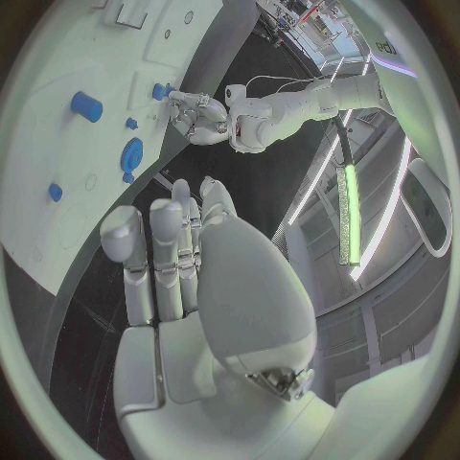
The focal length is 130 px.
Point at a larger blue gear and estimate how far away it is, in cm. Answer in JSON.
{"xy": [131, 157], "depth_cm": 20.2}
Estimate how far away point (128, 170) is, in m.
0.21
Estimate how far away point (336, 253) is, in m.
2.26
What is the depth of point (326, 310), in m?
1.30
